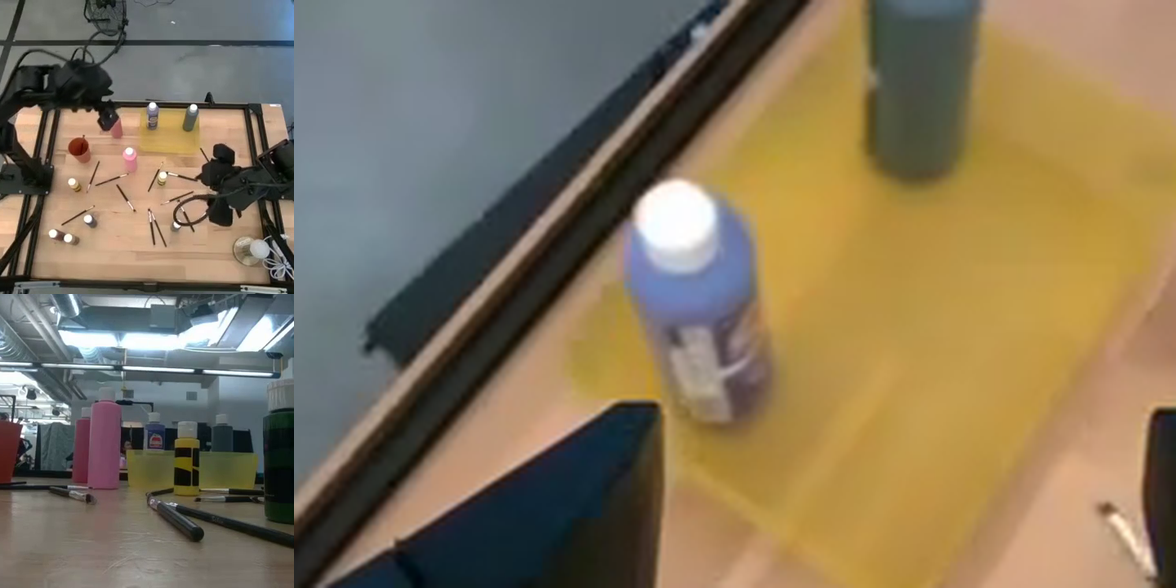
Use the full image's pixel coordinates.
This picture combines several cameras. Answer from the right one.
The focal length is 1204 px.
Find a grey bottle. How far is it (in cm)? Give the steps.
Pixel: (919, 42)
Edge pixels: (870, 36), (978, 45)
Size in pixels = √((978 − 870)² + (45 − 36)²) = 108 px
True size ≈ 4.7 cm
Distance from the camera = focal length × true size ÷ size in pixels = 1204 × 4.7 ÷ 108 = 52.4 cm
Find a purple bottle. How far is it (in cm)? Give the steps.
Pixel: (699, 297)
Edge pixels: (638, 308), (756, 295)
Size in pixels = √((756 − 638)² + (308 − 295)²) = 119 px
True size ≈ 4.3 cm
Distance from the camera = focal length × true size ÷ size in pixels = 1204 × 4.3 ÷ 119 = 43.5 cm
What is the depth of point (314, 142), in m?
1.665
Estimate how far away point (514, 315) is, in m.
0.570
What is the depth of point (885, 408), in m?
0.554
